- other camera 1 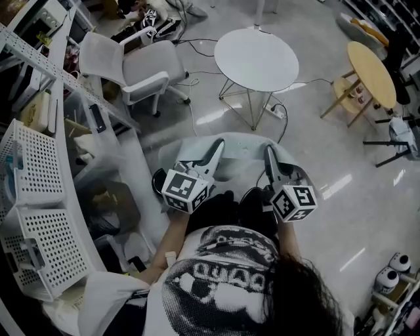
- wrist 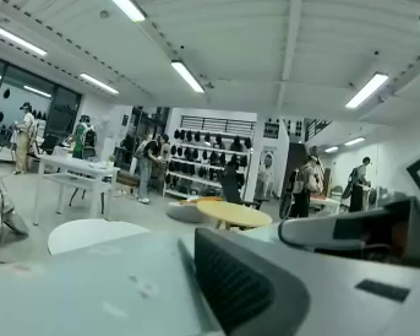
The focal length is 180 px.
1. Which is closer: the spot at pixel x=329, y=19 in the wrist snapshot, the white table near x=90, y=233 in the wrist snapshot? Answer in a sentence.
Pretty sure it's the white table near x=90, y=233 in the wrist snapshot.
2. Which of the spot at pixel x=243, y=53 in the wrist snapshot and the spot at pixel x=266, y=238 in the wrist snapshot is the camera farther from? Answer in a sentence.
That would be the spot at pixel x=243, y=53 in the wrist snapshot.
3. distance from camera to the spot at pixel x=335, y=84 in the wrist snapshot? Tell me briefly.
About 3.00 m.
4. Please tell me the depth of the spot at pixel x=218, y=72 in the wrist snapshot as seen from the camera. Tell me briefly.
3.38 m or so.
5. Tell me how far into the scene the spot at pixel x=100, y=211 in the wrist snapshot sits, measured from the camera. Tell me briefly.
Around 2.48 m.
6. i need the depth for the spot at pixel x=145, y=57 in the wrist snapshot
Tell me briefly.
3.05 m, roughly.
